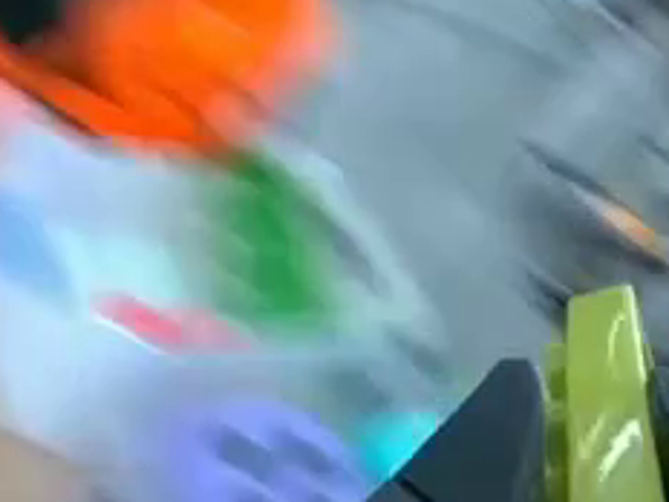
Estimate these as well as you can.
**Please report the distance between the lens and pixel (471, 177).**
roughly 131.8 in

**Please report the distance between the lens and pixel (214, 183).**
roughly 20.7 in

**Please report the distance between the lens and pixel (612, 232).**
roughly 132.2 in

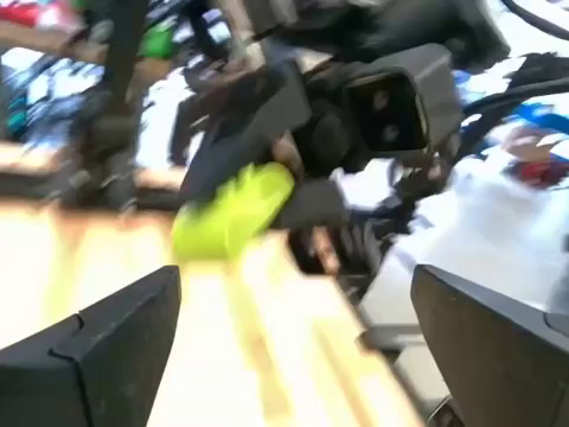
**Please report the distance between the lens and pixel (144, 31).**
roughly 18.4 in

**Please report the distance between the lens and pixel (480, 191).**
roughly 177.2 in

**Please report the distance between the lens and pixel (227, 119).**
roughly 7.4 in

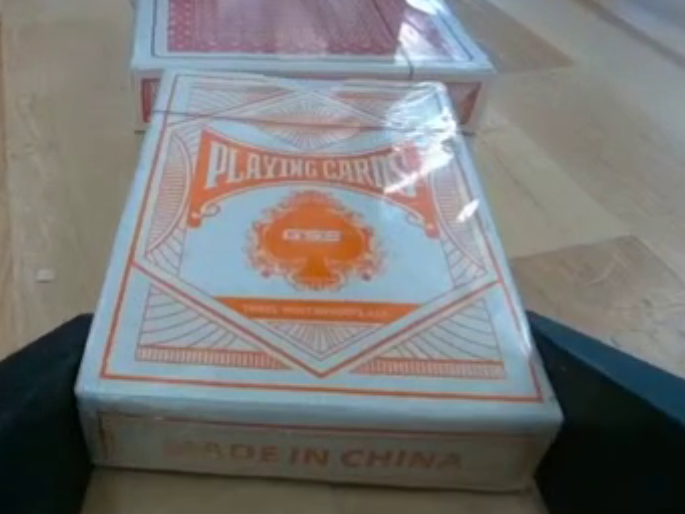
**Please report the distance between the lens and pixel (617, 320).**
roughly 5.0 in

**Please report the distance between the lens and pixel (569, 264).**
roughly 5.4 in

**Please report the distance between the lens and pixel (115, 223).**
roughly 4.9 in

